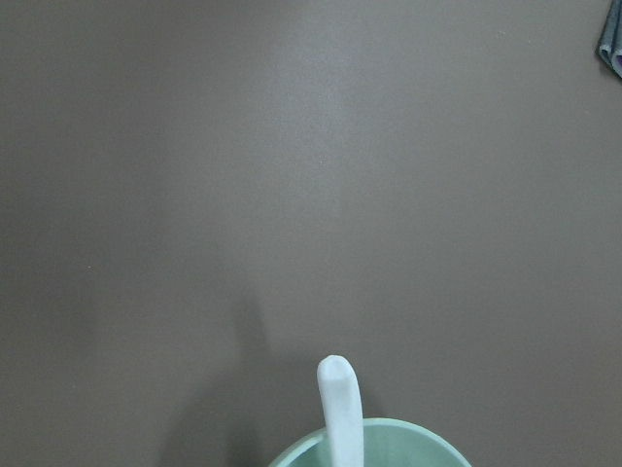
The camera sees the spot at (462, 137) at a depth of 33.4 cm.
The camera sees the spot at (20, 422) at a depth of 21.0 cm.
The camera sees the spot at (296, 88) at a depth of 29.9 cm.
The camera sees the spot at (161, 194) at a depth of 25.5 cm.
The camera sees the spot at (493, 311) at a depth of 30.7 cm.
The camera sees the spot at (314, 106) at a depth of 30.0 cm.
